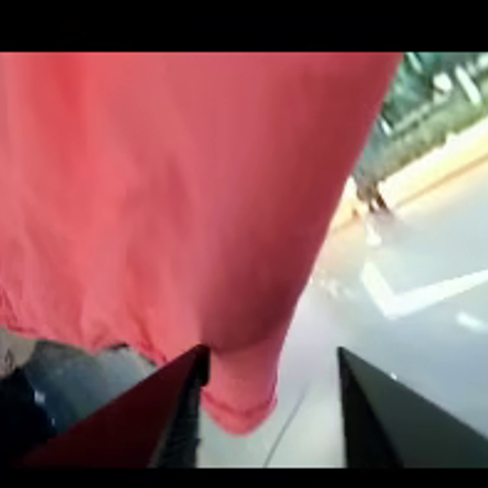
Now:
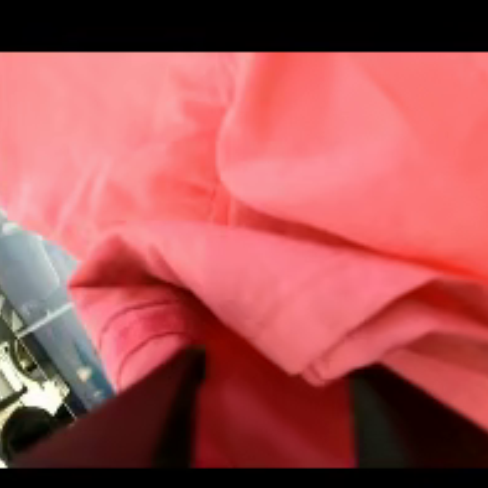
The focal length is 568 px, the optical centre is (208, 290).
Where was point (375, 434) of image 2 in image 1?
on the gripper
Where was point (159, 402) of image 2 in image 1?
on the gripper
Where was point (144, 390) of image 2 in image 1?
on the gripper
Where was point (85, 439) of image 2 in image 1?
on the gripper
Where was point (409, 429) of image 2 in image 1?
on the gripper
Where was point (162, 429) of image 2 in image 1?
on the gripper
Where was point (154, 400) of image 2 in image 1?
on the gripper
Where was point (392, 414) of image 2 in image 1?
on the gripper
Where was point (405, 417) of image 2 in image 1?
on the gripper
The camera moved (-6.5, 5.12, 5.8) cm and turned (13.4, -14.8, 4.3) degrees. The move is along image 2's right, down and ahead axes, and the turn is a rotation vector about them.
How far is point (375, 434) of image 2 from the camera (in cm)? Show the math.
In image 1: it moves with the camera, so can't triangulate
Depth by eye ~ 13.4 cm
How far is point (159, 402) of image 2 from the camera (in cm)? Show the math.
In image 1: it moves with the camera, so can't triangulate
Depth by eye ~ 12.7 cm
